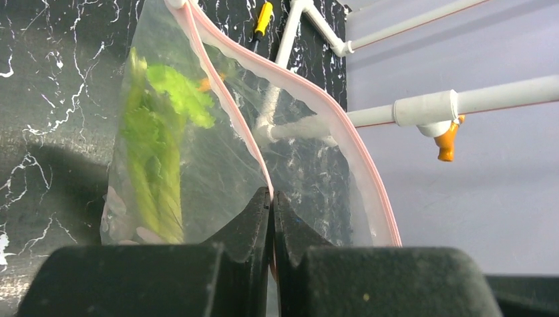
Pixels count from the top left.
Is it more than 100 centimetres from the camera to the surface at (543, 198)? No.
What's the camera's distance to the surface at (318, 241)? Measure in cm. It's 8.2 centimetres away.
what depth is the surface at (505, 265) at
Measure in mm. 596 millimetres, roughly.
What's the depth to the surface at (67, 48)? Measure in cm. Approximately 32.7 centimetres.
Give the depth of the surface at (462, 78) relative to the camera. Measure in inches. Somewhere near 26.9 inches.
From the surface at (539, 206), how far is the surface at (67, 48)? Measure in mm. The distance is about 827 millimetres.
